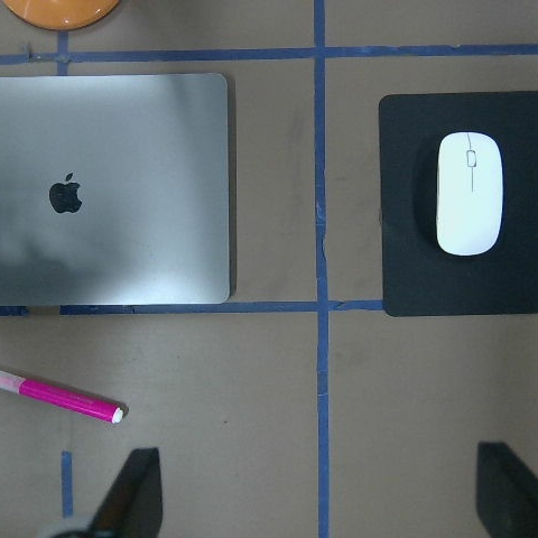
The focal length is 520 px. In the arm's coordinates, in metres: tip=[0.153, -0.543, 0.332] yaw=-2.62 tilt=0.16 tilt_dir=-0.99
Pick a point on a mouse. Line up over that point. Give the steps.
Mouse: at (470, 176)
Spot straight below the gripper: (294, 346)
Offset right in the picture ~ 0.159 m
Offset up in the picture ~ 0.152 m
Picture right, in the arm's axes = (cos(yaw), sin(yaw)) = (cos(-2.62), sin(-2.62)) = (-0.867, -0.498)
Picture up, in the arm's axes = (-sin(yaw), cos(yaw)) = (0.498, -0.867)
Move = offset right * picture right + offset up * picture up = 0.159 * (-0.867, -0.498) + 0.152 * (0.498, -0.867) = (-0.062, -0.211) m
Goal = tip + move = (0.153, -0.543) + (-0.062, -0.211) = (0.091, -0.754) m
Length of the move = sqrt((-0.062)**2 + (-0.211)**2) = 0.220 m
Lined up already (within 0.02 m)? 0.220 >= 0.02, so no
